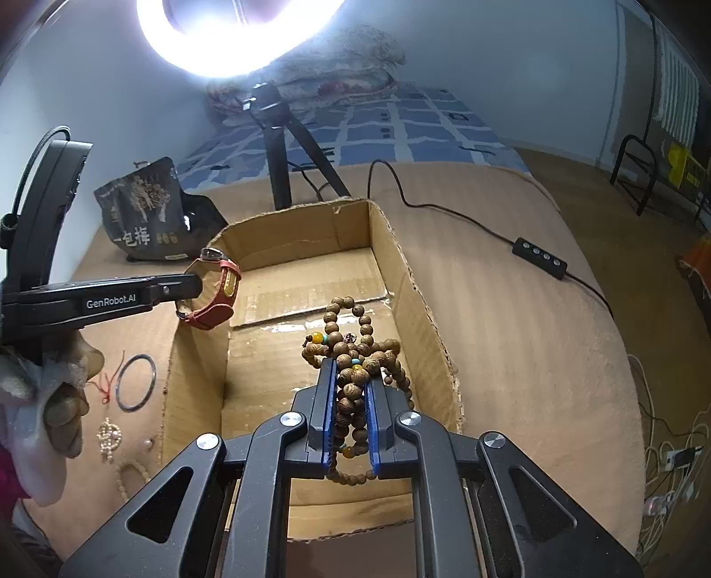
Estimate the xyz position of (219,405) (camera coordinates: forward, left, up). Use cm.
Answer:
(19.0, 10.5, -8.9)

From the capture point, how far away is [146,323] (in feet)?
0.881

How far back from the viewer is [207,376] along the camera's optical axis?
190mm

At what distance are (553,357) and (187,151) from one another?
3.670ft

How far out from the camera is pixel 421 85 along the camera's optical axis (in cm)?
105.8

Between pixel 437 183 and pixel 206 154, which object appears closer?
pixel 437 183

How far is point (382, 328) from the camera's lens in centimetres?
22.5

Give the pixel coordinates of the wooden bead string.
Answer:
(356, 338)

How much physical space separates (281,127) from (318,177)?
0.193 metres

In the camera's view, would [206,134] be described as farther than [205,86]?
Yes

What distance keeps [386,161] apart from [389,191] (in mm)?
120

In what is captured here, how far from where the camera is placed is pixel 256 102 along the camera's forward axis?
8.26 inches

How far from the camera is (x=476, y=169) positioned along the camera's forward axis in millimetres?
392

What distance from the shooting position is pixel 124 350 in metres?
0.247

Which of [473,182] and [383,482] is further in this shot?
[473,182]

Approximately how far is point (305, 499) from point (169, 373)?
12.5 centimetres

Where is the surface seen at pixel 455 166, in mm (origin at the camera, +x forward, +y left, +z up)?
(400, -177, 215)

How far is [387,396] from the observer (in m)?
0.091
